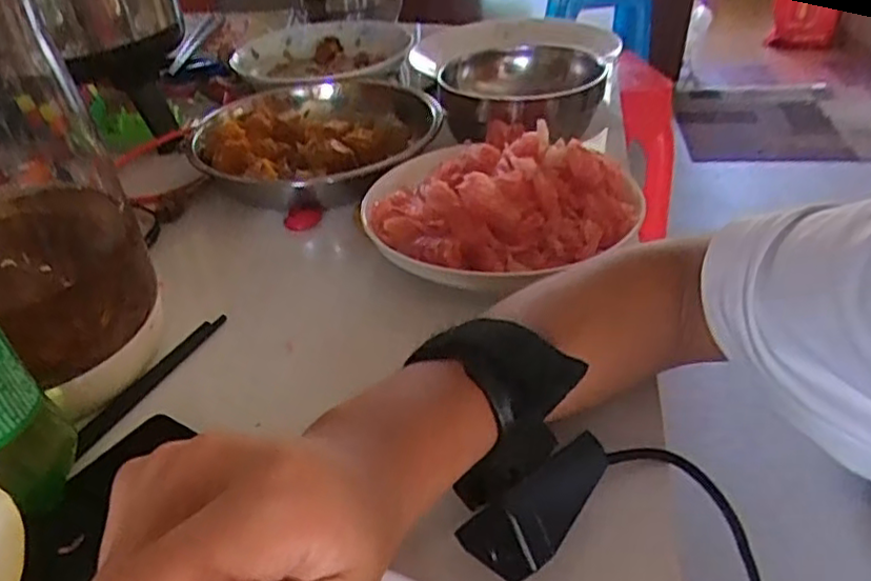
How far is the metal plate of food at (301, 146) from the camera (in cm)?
58.8
